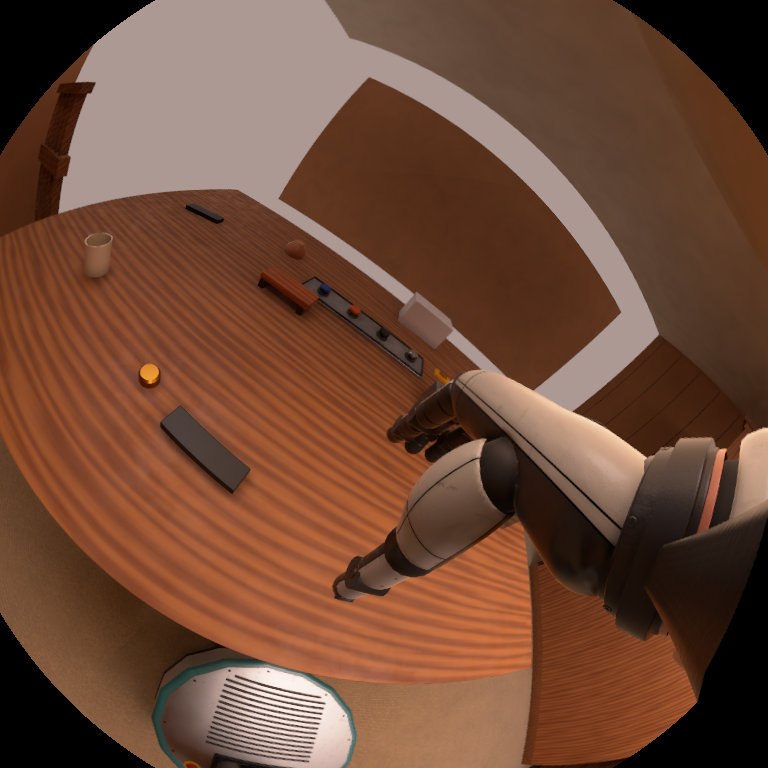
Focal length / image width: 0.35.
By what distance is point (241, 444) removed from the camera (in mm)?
406

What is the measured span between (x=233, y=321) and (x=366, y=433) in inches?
16.40

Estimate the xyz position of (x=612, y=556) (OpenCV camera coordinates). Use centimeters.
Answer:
(6.3, 4.7, 4.4)

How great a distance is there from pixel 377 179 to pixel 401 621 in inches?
194.01

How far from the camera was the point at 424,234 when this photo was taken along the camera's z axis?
3.95m

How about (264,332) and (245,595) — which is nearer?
(245,595)

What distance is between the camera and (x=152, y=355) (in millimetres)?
371

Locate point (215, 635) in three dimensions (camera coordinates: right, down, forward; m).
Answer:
(-0.216, 0.322, 0.186)

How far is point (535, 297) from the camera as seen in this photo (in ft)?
13.62

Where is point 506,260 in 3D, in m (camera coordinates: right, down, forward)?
(2.078, -2.095, 3.919)

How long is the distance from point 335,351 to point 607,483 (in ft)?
2.39

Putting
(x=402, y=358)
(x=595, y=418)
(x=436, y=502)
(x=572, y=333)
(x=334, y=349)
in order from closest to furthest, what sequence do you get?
(x=436, y=502) < (x=334, y=349) < (x=402, y=358) < (x=595, y=418) < (x=572, y=333)

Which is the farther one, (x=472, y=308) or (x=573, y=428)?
(x=472, y=308)

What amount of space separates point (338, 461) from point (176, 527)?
1.078ft

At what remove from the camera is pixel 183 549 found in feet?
0.79

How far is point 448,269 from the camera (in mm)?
4220

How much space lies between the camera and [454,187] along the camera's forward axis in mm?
3407

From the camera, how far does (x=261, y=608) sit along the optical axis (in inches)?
9.96

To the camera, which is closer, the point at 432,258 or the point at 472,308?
the point at 432,258

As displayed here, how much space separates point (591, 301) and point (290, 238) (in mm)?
5280

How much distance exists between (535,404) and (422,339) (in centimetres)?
114.4

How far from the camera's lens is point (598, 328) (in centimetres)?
412.6

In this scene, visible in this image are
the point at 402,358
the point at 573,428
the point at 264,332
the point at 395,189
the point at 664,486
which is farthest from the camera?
the point at 395,189
